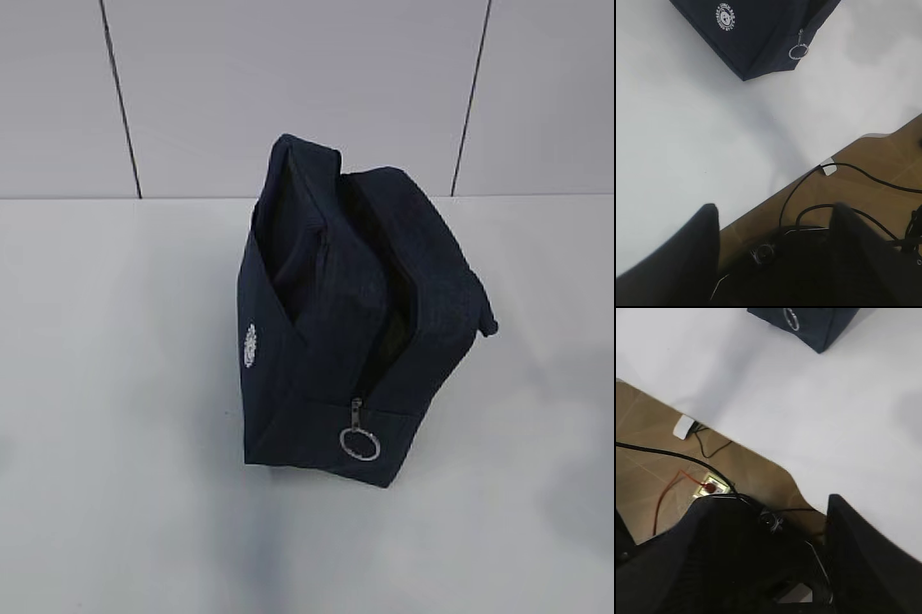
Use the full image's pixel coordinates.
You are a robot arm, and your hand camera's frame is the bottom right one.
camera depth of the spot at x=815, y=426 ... 40.3 cm
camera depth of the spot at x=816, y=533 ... 107.0 cm
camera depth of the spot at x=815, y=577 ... 97.7 cm
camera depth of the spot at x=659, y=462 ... 130.8 cm
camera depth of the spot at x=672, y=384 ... 47.7 cm
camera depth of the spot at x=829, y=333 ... 37.5 cm
